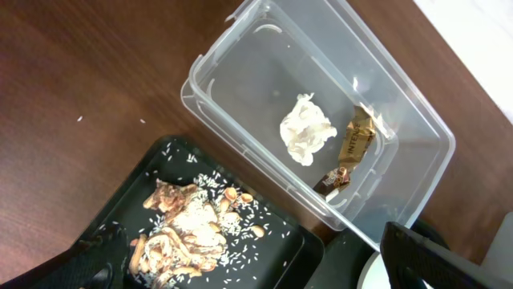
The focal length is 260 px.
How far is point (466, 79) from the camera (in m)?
0.506
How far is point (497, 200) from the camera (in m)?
0.544
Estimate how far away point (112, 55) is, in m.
0.306
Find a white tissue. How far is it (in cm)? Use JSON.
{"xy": [307, 129], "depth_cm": 34.7}
